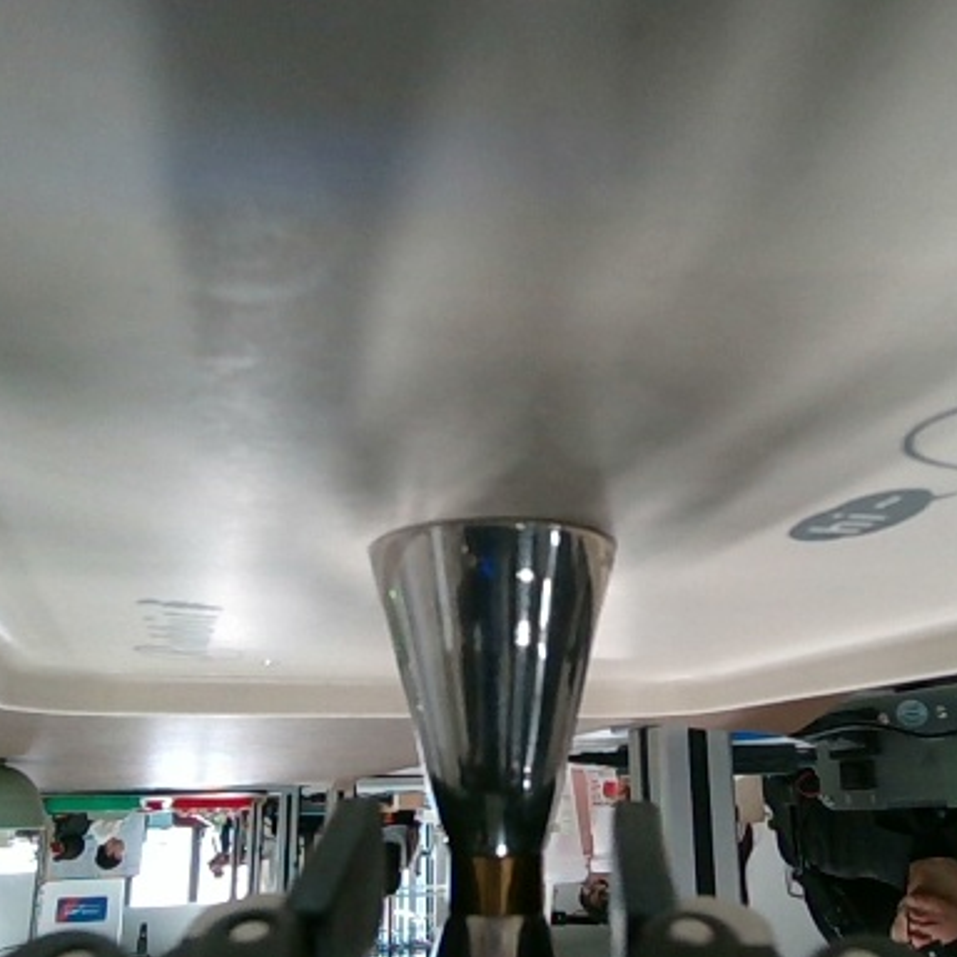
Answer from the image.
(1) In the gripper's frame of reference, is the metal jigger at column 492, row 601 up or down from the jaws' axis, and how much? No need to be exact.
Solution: up by 0.05 m
